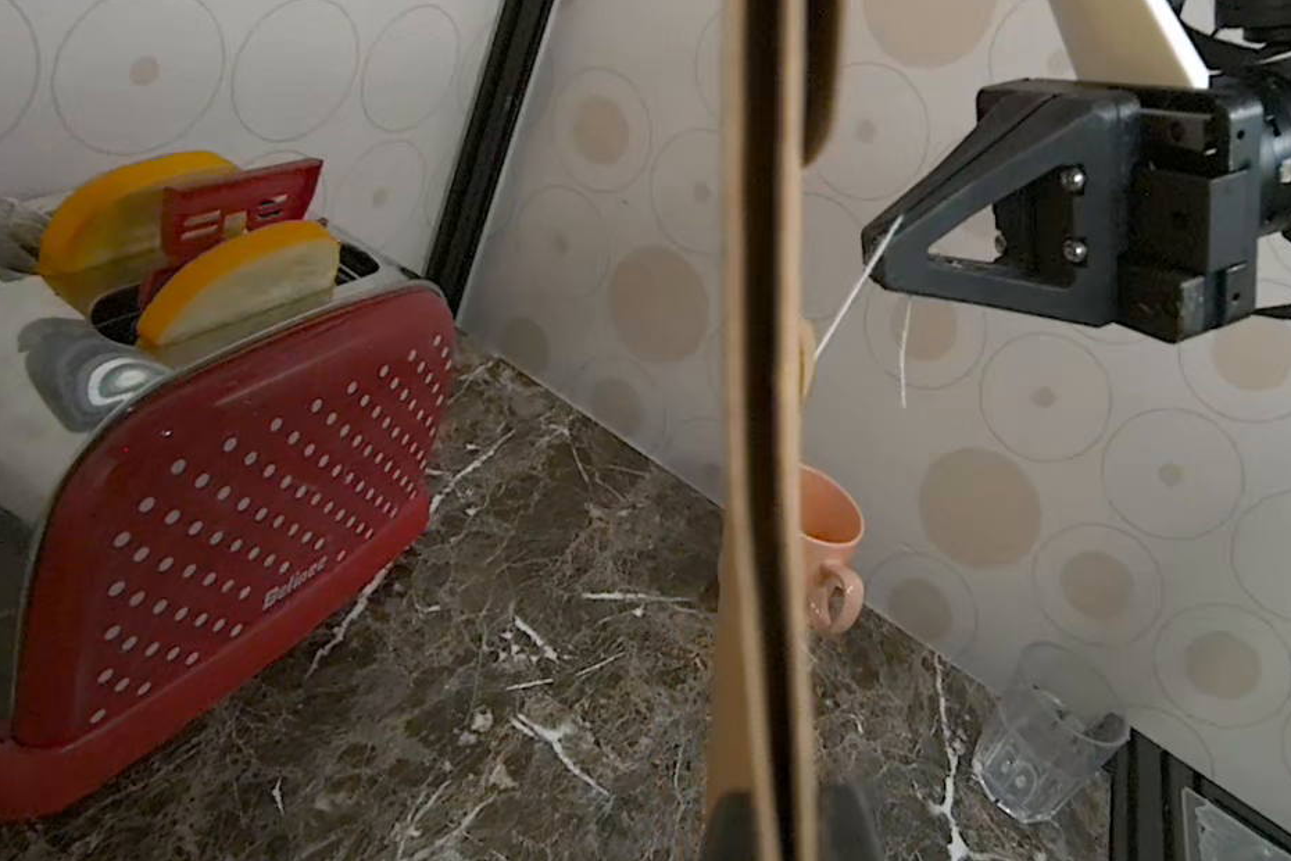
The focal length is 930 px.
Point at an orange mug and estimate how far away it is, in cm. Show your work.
Pixel: (828, 513)
Endpoints: (827, 475), (841, 631)
Size in the image = √((841 - 827)² + (631 - 475)²) = 157 px
Real size ≈ 11.1 cm
Depth = focal length × real size / size in the image = 930 × 11.1 / 157 = 65.8 cm
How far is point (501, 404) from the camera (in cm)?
79.9
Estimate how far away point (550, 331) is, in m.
0.918
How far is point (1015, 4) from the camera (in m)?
0.705
